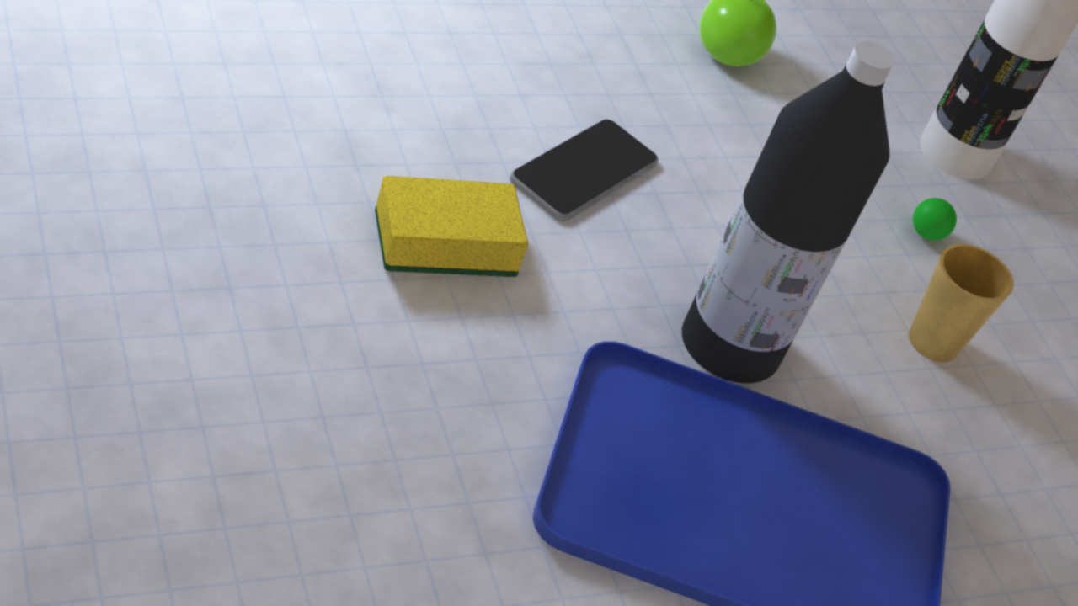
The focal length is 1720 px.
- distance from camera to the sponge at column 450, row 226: 1.4m.
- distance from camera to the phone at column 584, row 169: 1.5m.
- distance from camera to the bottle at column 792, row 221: 1.3m.
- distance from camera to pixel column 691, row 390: 1.4m.
